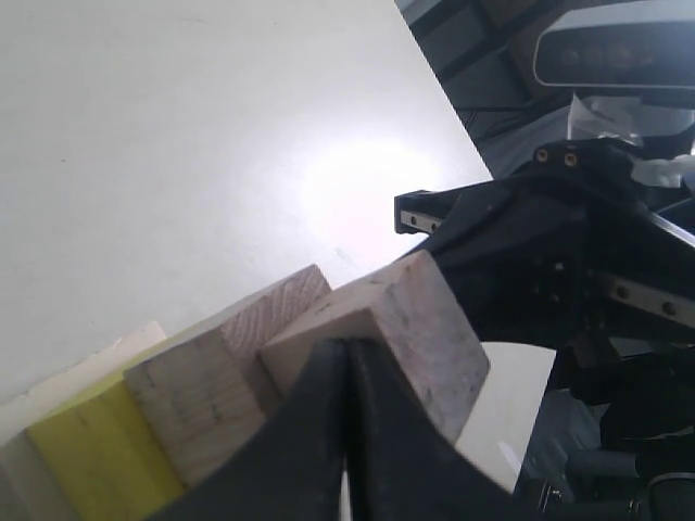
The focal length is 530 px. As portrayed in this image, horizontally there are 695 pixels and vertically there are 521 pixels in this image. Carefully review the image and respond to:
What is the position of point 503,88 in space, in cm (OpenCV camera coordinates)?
(102.1, -95.4, 346.8)

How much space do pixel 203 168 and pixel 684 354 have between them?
1.405m

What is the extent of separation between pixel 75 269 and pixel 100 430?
0.547ft

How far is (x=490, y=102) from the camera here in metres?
3.188

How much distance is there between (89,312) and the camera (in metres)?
0.305

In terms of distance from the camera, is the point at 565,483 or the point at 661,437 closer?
the point at 661,437

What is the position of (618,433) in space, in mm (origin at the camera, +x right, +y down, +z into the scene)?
(718, 520, 1420)

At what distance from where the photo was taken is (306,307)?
159mm

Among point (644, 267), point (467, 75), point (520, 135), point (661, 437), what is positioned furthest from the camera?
point (467, 75)

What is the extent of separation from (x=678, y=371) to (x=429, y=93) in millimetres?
1044

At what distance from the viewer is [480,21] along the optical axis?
3.389 m

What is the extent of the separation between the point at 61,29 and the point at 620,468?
1456 mm

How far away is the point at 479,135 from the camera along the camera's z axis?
2.795m

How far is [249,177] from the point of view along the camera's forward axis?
446 millimetres

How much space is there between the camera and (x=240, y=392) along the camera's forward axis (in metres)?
0.136

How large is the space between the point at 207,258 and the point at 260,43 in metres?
0.255

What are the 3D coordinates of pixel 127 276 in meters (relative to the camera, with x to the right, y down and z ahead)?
(-0.134, 0.025, 0.331)

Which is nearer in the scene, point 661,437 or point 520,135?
point 661,437

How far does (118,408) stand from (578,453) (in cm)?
154.3

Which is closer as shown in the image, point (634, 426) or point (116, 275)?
point (116, 275)

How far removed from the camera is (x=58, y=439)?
7.20 inches

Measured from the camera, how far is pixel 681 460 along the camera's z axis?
1.227m

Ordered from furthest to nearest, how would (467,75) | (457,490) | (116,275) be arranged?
(467,75) → (116,275) → (457,490)
